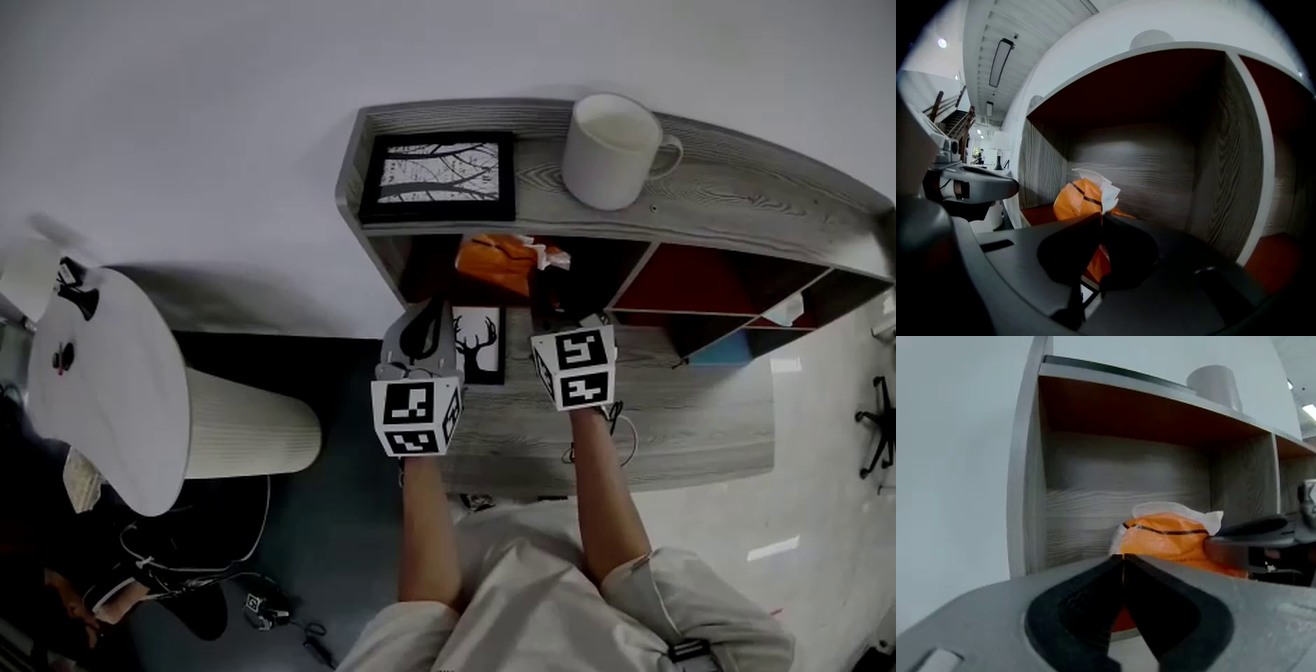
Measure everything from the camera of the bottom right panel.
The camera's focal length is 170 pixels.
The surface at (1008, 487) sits 10.5 centimetres from the camera.
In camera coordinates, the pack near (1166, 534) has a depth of 17.0 centimetres.
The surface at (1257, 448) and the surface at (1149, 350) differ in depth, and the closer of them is the surface at (1257, 448).
